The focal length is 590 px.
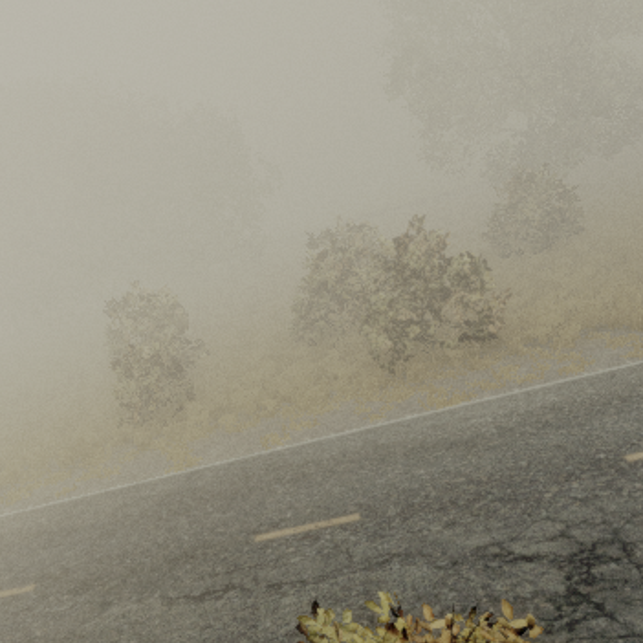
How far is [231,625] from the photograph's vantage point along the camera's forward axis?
7.58 m

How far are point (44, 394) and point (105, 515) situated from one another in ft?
42.1

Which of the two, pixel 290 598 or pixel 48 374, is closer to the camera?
pixel 290 598

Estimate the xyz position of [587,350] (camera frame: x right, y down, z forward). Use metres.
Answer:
(6.06, 0.77, 14.82)

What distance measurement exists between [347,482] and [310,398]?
5087 millimetres

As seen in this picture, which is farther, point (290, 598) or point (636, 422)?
point (636, 422)

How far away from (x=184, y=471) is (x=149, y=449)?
2710 millimetres

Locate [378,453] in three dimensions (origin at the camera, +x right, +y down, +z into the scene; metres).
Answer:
(1.05, 2.61, 11.57)

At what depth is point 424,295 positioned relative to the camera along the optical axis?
1584 cm

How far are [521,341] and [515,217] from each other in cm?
1009

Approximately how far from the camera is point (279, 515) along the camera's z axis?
1001 cm

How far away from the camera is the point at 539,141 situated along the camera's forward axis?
33.9 meters

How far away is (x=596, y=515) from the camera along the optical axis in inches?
331

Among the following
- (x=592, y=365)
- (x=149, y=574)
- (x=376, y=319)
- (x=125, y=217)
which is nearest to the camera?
(x=149, y=574)

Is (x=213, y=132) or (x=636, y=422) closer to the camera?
(x=636, y=422)

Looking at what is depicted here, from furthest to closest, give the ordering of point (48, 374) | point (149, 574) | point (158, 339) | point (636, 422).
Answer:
point (48, 374) → point (158, 339) → point (636, 422) → point (149, 574)

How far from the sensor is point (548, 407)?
39.1ft

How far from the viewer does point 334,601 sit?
7.69 meters
